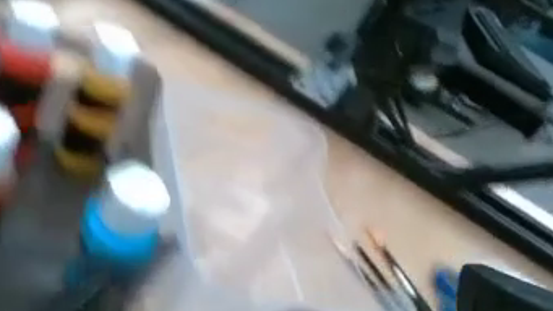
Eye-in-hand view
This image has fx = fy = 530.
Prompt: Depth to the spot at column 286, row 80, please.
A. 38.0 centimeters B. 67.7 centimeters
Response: B

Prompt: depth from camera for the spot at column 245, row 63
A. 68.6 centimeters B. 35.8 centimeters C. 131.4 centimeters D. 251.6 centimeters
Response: A

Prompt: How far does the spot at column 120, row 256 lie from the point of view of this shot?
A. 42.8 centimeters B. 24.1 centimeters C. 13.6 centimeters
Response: B

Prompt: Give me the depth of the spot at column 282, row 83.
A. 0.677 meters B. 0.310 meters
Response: A

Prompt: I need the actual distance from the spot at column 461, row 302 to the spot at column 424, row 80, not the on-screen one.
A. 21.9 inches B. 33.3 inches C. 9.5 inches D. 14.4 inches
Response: A

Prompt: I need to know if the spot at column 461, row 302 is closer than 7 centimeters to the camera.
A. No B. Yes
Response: A

